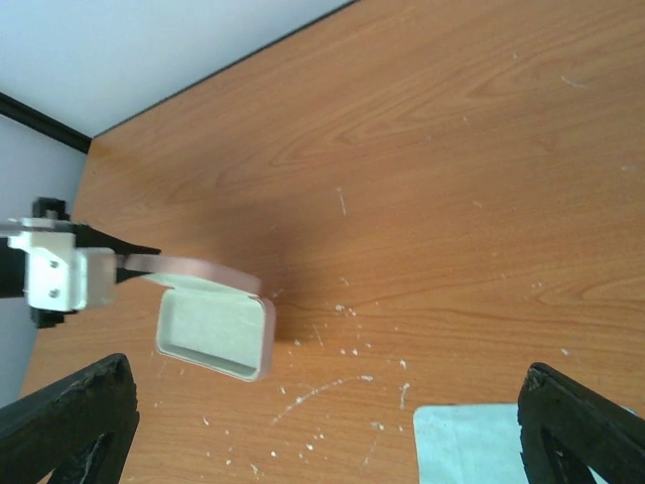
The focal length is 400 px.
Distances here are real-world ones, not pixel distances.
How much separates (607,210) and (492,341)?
12.3cm

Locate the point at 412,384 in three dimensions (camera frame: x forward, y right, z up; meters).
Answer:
(0.311, 0.072, -0.114)

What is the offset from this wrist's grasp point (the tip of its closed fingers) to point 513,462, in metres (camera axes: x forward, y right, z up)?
(0.164, 0.126, -0.115)

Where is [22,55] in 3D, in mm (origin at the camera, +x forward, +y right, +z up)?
(652, -500, 307)

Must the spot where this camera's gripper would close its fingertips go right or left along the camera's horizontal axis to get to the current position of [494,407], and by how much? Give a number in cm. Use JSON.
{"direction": "right", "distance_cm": 12.0}

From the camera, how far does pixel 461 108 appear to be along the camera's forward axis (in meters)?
0.366

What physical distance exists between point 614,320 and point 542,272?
52 millimetres

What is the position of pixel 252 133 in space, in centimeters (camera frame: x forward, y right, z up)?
(52.7, -9.3, 14.2)

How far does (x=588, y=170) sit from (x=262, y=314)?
0.277m

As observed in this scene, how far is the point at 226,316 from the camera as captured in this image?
368 millimetres

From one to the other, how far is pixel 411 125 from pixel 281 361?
10.44 inches

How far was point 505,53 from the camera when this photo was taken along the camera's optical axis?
358 mm

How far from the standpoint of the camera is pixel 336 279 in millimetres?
382

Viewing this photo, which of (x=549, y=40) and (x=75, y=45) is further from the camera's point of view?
(x=75, y=45)

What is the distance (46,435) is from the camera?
6.6 centimetres

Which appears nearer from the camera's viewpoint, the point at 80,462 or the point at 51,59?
the point at 80,462

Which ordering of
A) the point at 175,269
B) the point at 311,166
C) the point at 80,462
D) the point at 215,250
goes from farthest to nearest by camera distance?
the point at 215,250
the point at 311,166
the point at 175,269
the point at 80,462

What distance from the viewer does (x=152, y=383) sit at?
0.480 metres

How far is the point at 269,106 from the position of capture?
1.725 feet

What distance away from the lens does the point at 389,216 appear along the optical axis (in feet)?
1.220

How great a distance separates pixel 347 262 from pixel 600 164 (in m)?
0.218

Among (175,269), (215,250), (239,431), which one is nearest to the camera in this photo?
(175,269)

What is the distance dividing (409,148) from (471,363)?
203 mm

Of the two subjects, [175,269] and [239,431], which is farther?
[239,431]

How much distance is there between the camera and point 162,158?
0.638 m

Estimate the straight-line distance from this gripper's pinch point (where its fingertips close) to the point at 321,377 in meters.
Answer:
0.277

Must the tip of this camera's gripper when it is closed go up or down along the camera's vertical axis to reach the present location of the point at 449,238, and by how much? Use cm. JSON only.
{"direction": "up", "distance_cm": 3.4}
